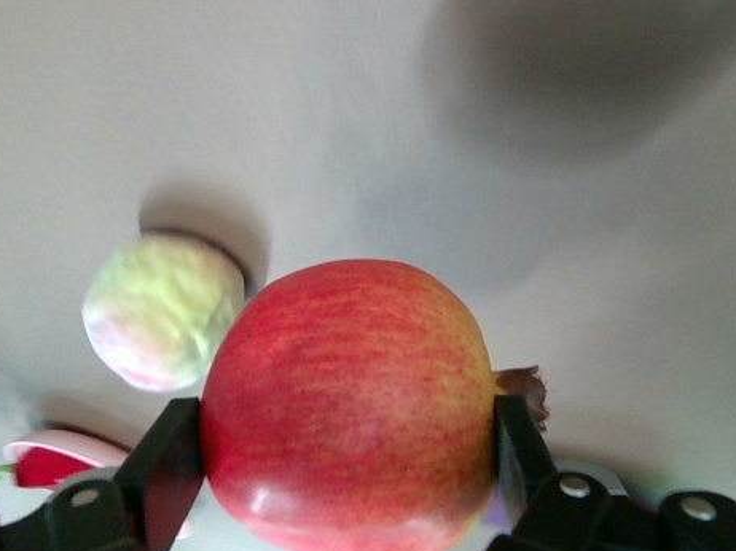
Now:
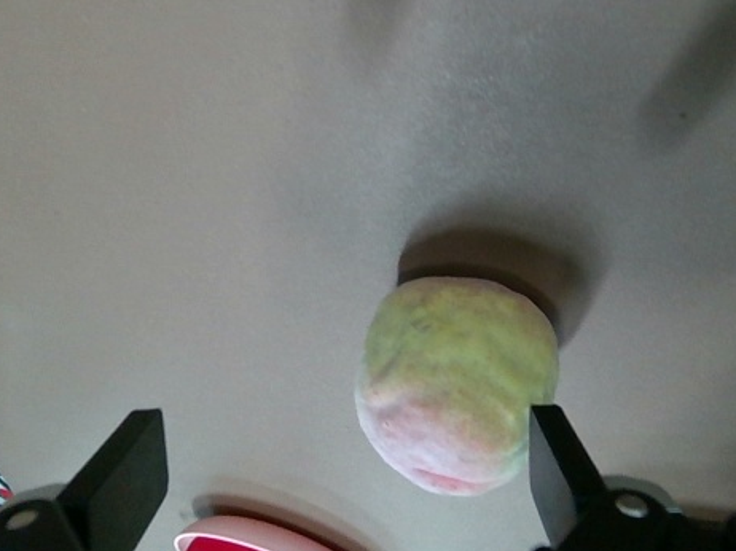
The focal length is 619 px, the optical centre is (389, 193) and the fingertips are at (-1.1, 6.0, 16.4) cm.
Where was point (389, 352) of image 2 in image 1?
[103, 283]
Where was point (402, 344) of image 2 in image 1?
[112, 278]
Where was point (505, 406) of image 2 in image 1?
[173, 325]
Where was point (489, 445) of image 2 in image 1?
[159, 350]
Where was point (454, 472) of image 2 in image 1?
[140, 370]
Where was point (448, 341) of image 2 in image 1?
[143, 278]
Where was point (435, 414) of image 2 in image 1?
[123, 328]
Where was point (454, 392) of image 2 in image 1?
[139, 313]
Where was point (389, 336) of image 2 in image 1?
[107, 272]
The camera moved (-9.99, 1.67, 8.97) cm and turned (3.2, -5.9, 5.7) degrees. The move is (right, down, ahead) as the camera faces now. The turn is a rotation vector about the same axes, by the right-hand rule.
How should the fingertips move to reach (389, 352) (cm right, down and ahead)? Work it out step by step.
Match in image 1: (103, 283)
Lens distortion: small
With the camera's turn undone = (103, 283) rotated by (-3.2, 5.9, -5.7) degrees = (186, 338)
Disparity in x = 186 - 389 = -203 px
Pixels from centre = 186 - 389 = -203 px
Depth = (focal length × move right - pixels from centre × move ahead) / disparity = (619 × (-9.99) - (-203) × 8.97) / (-203) = (-6183.81 - (-1820.91)) / (-203) = -4362.9 / (-203) = 21.5 cm
Right of the camera = (x - centre x) × depth / focal length = (389 - 389) × 21.5 / 619 = 0.0 cm
Down from the camera = (y - centre y) × depth / focal length = (352 - 193) × 21.5 / 619 = 5.5 cm
From the fingertips = (right, down, depth) - fingertips = (0.0, 5.5, 21.5) - (-1.1, 6.0, 16.4) = (1.1, -0.5, 5.1) cm
If I closed now, would that point be between the fingertips? no
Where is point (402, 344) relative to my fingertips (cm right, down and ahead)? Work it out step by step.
Match in image 1: (112, 278)
Lens distortion: small
With the camera's turn undone = (112, 278) rotated by (-3.2, 5.9, -5.7) degrees = (194, 333)
Disparity in x = 194 - 402 = -208 px
Pixels from centre = 194 - 389 = -195 px
Depth = (focal length × move right - pixels from centre × move ahead) / disparity = (619 × (-9.99) - (-195) × 8.97) / (-208) = (-6183.81 - (-1749.15)) / (-208) = -4434.66 / (-208) = 21.3 cm
Right of the camera = (x - centre x) × depth / focal length = (402 - 389) × 21.3 / 619 = 0.4 cm
Down from the camera = (y - centre y) × depth / focal length = (344 - 193) × 21.3 / 619 = 5.2 cm
From the fingertips = (right, down, depth) - fingertips = (0.4, 5.2, 21.3) - (-1.1, 6.0, 16.4) = (1.5, -0.8, 4.9) cm
If I closed now, would that point be between the fingertips? no
